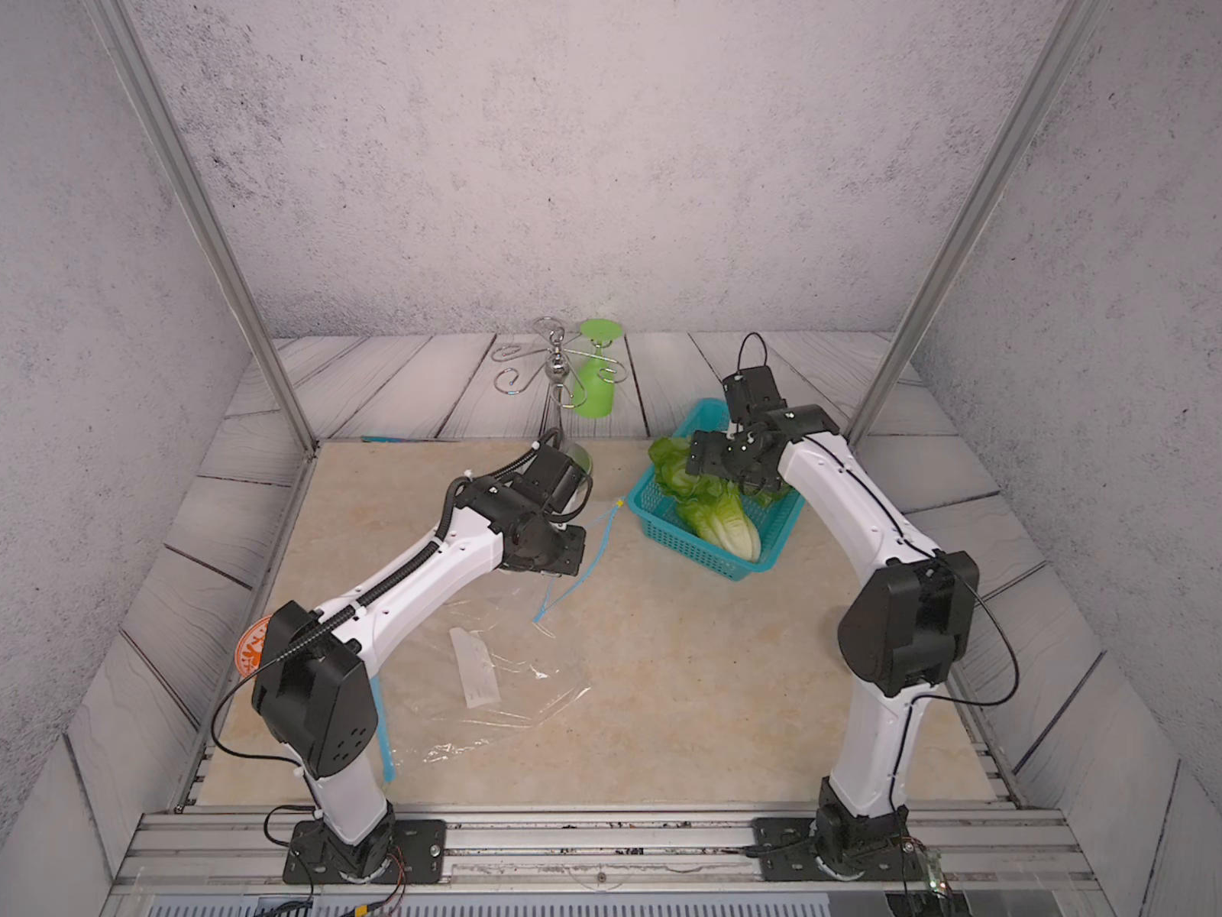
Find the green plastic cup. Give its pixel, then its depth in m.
(593, 385), 1.083 m
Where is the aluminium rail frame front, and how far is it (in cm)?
(1059, 876), 72.6 cm
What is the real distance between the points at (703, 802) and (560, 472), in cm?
51.7
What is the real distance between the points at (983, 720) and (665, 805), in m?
0.533
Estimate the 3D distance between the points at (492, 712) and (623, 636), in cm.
24.2
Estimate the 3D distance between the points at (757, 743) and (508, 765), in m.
0.363
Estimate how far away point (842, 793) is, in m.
0.649
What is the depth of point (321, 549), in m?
1.066
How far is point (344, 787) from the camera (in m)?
0.560
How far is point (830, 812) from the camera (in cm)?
66.6
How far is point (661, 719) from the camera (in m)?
0.863
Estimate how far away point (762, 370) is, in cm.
73.3
